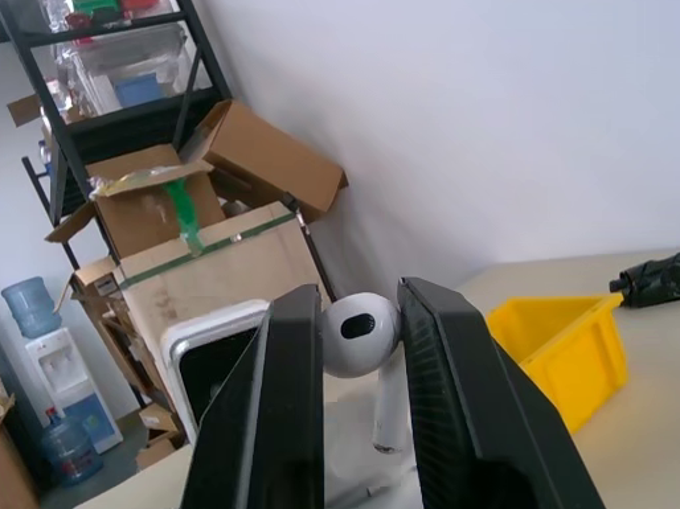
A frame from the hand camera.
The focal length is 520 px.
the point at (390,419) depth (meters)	0.111
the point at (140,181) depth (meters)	0.993
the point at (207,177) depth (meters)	1.079
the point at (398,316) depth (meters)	0.098
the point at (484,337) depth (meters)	0.073
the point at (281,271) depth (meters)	1.139
